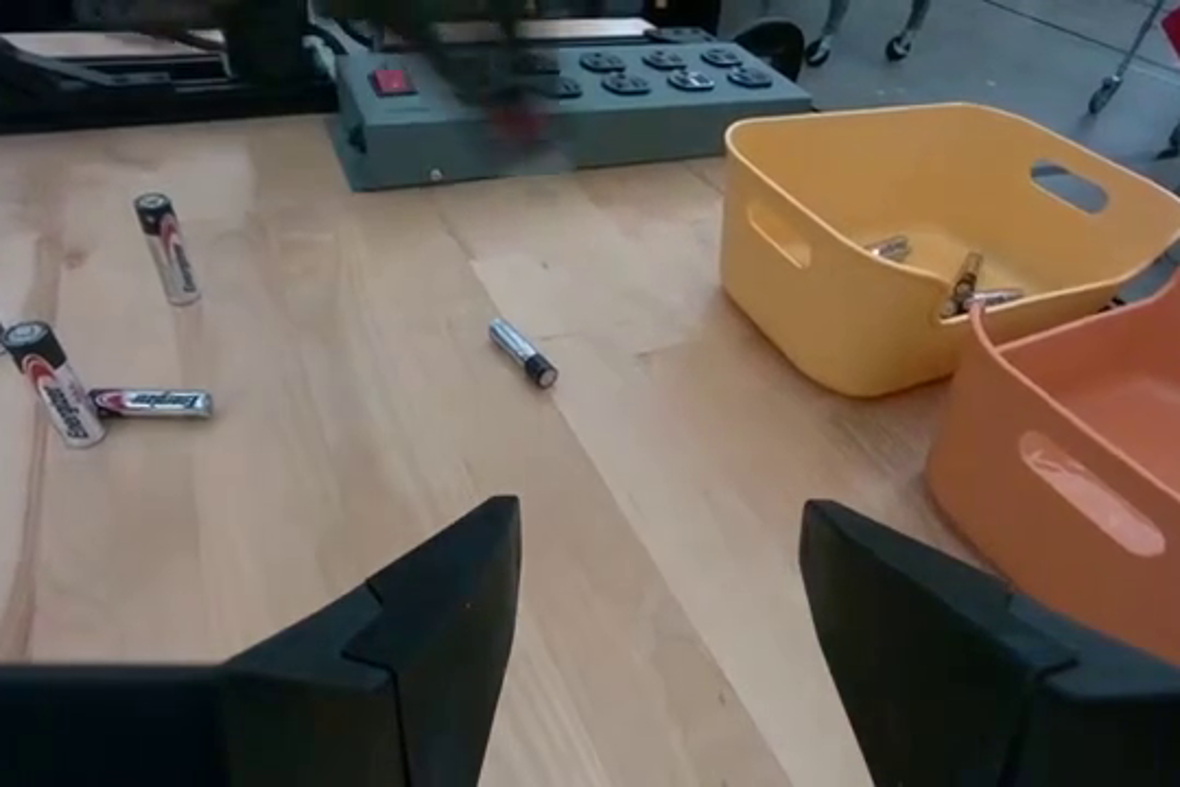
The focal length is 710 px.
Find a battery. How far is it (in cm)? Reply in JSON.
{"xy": [38, 357], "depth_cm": 22.8}
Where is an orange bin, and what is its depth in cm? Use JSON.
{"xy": [1111, 468], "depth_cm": 19.7}
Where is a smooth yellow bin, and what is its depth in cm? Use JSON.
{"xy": [844, 178], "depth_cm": 39.3}
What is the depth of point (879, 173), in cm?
40.3
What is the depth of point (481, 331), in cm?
33.0
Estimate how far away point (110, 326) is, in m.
0.304
